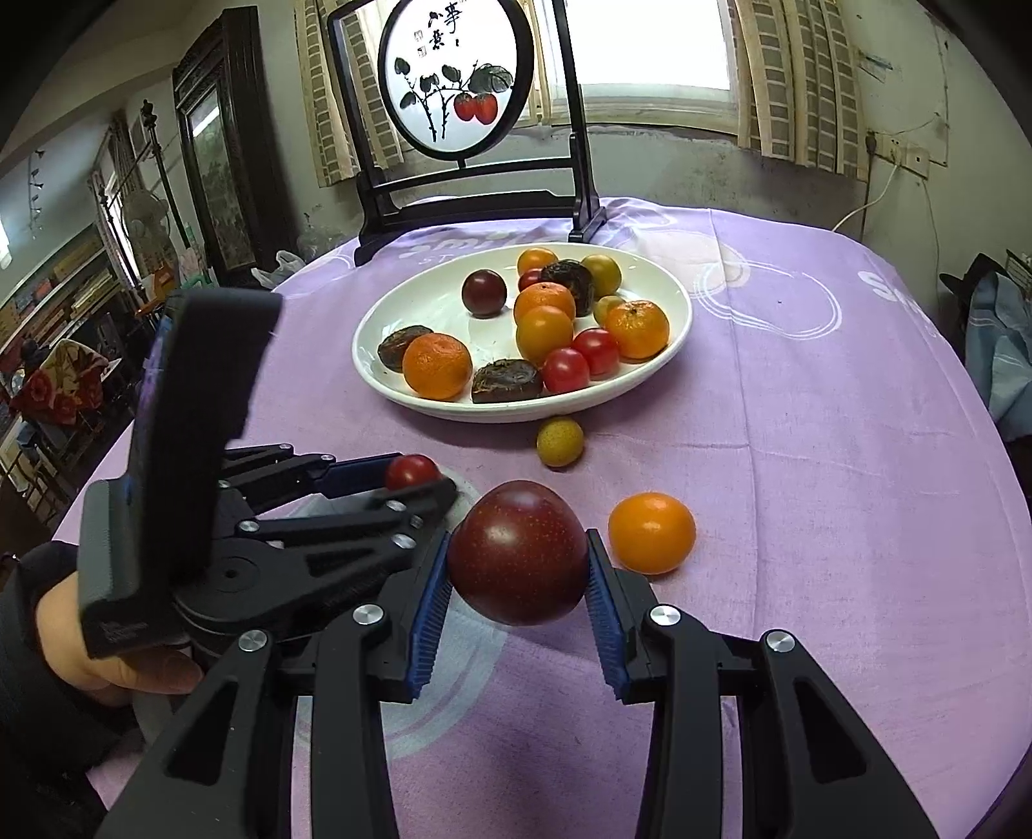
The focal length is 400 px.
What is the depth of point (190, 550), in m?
0.077
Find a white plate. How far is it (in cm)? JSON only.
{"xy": [427, 298], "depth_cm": 35.0}
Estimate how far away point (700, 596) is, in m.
0.148
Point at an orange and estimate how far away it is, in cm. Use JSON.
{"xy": [650, 525], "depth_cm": 14.9}
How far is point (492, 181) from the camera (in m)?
1.019
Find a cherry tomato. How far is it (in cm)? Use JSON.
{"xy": [564, 371], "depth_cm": 22.0}
